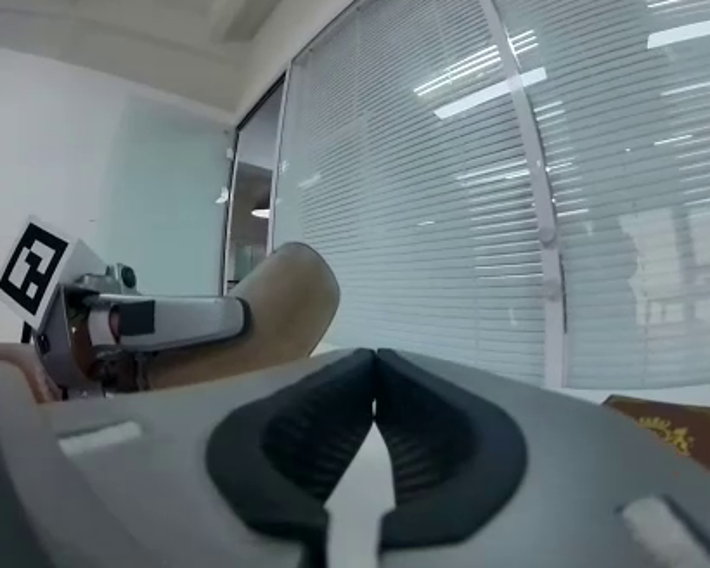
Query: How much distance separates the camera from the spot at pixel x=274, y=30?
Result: 56 in
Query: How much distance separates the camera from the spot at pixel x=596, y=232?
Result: 14 in
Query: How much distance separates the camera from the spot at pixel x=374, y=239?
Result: 30 in
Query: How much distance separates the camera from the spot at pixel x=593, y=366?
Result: 15 in
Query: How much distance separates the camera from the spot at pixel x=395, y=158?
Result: 27 in
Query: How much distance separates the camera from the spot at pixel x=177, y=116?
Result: 62 in
